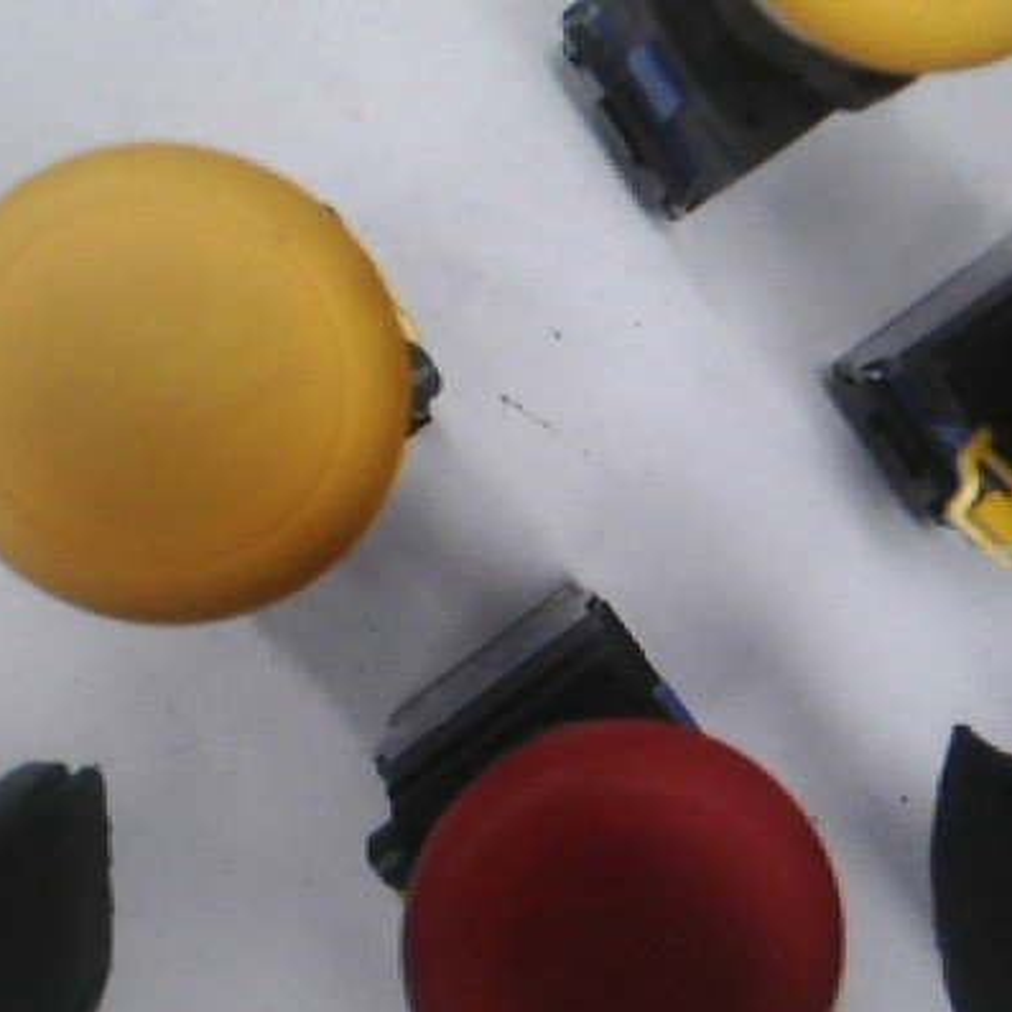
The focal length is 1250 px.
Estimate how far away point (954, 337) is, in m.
0.151
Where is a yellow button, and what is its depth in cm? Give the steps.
Pixel: (169, 350)
Endpoints: (165, 146), (165, 620)
Apparent span = 620 - 146 = 474 px
Real span ≈ 3.8 cm
Depth = focal length · real span / apparent span = 1250 · 3.8 / 474 = 10.0 cm
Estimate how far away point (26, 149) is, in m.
0.169
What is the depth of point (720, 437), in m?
0.181
